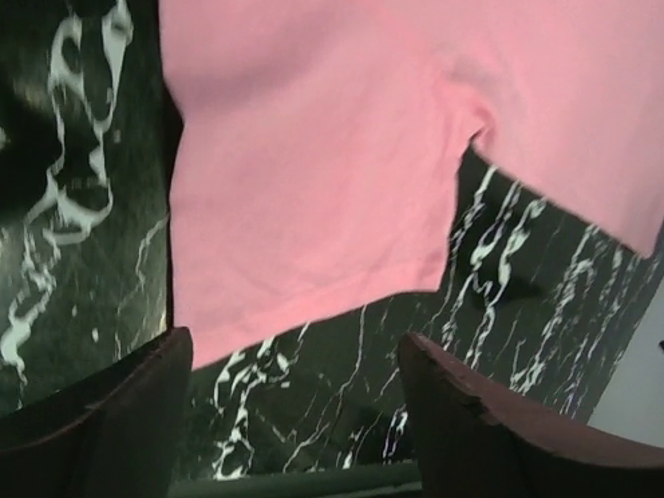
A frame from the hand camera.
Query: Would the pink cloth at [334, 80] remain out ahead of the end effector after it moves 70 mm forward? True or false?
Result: True.
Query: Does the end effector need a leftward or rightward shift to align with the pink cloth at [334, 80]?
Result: Right.
